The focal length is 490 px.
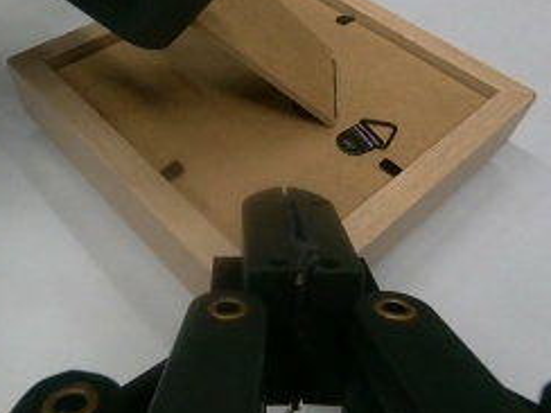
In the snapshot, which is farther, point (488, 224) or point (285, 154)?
point (488, 224)

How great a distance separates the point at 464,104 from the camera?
0.16 m

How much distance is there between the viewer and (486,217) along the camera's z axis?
167mm

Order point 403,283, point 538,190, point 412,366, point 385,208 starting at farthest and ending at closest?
point 538,190, point 403,283, point 385,208, point 412,366

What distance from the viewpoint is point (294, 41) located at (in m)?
0.15

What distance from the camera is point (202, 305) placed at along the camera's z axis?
0.07 metres

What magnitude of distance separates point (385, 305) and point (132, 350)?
0.08 meters

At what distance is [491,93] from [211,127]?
3.54 inches

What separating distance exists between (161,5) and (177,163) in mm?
43

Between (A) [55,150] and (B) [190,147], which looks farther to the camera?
(A) [55,150]

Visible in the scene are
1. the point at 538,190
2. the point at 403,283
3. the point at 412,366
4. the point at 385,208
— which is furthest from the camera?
the point at 538,190

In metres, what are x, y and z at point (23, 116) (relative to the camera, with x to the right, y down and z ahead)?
(-0.094, -0.034, 0.175)

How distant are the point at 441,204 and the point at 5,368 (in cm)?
14.0

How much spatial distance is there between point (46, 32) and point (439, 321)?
20.6 cm

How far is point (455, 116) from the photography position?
0.510ft

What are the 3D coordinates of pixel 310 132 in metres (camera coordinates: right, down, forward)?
(0.010, -0.022, 0.146)

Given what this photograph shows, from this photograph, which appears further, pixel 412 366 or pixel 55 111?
pixel 55 111

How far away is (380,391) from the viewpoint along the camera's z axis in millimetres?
64

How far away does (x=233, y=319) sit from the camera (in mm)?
70

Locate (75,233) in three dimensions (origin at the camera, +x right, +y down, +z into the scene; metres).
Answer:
(-0.062, 0.008, 0.147)

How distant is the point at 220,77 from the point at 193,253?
6.7cm

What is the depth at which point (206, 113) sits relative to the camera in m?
0.15

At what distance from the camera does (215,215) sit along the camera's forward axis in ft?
0.41
